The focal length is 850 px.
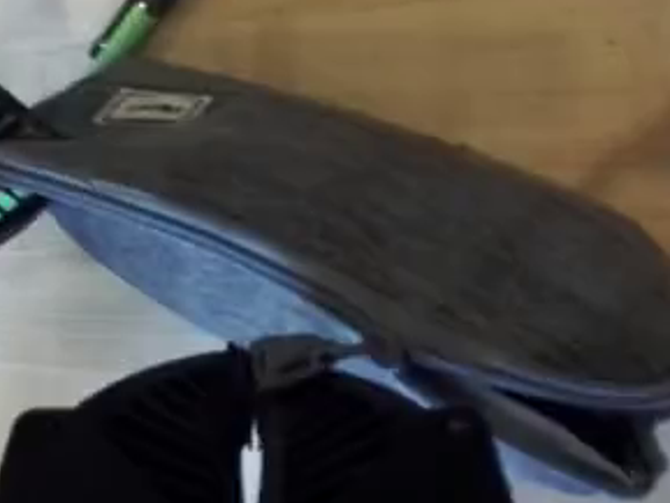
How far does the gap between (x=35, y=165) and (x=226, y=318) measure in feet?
0.263

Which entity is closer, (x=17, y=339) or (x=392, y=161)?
(x=392, y=161)

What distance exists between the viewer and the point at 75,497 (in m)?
0.126

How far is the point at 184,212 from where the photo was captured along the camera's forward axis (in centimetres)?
21.5

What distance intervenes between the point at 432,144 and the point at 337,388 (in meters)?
0.136

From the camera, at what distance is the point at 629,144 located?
28.0 cm

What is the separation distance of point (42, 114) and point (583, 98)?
6.83 inches

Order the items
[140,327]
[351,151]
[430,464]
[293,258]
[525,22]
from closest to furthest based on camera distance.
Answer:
[430,464] < [293,258] < [351,151] < [525,22] < [140,327]

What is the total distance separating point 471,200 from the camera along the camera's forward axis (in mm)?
246

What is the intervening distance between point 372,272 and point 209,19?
0.526 ft

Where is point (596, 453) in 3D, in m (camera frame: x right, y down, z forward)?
(0.068, 0.053, 0.228)

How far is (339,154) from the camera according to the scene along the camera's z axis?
0.822 feet

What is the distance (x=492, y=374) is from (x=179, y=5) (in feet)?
0.660

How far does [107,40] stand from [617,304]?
0.717 feet

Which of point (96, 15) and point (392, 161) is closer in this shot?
point (392, 161)

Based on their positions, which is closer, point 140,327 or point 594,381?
point 594,381

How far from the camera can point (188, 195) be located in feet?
0.726

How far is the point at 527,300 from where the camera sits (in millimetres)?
220

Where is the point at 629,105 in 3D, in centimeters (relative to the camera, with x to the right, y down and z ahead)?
(9.1, -4.5, 27.9)

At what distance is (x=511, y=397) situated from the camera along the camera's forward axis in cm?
22.0

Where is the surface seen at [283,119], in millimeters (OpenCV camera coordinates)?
(-16, -41, 266)

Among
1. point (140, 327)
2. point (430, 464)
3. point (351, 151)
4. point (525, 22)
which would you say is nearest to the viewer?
point (430, 464)

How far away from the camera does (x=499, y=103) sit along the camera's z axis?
0.293 m
